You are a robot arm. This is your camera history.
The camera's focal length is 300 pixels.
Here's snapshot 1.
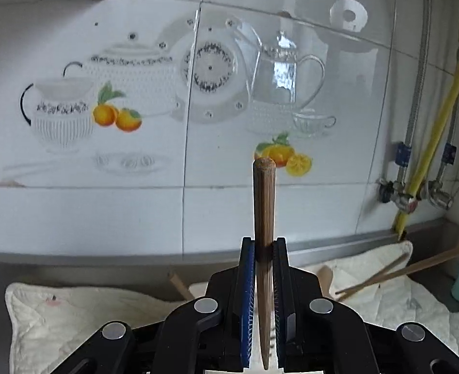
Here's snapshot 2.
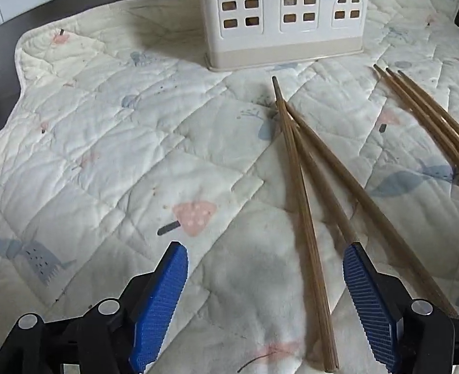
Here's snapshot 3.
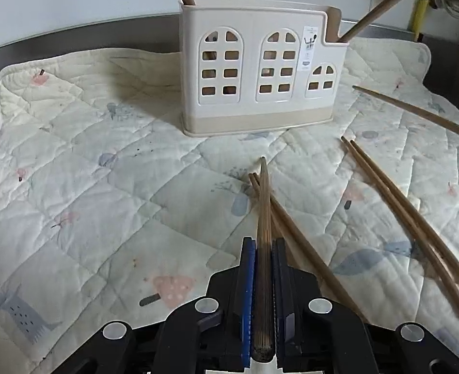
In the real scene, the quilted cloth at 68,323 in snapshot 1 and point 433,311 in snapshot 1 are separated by 67 cm, point to point.
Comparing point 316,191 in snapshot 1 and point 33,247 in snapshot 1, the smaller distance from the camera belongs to point 33,247 in snapshot 1.
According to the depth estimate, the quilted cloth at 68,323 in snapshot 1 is 39 cm from the camera.
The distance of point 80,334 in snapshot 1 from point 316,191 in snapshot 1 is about 45 cm.
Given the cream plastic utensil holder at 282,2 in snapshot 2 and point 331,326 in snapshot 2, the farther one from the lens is the cream plastic utensil holder at 282,2 in snapshot 2.
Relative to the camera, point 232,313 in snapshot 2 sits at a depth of 14 cm.
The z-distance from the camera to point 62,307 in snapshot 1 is 38 cm.
